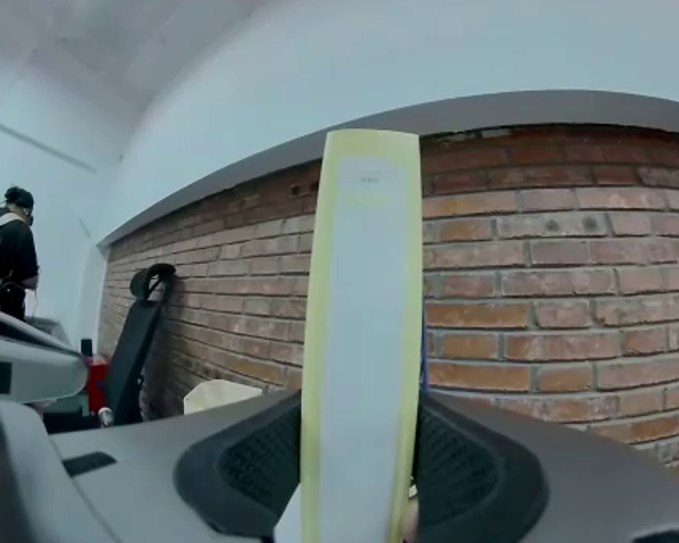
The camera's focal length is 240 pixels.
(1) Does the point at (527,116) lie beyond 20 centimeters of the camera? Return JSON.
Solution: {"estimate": true}
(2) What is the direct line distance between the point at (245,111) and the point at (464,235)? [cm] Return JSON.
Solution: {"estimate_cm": 75.9}
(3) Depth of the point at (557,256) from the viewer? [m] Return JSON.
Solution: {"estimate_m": 0.353}
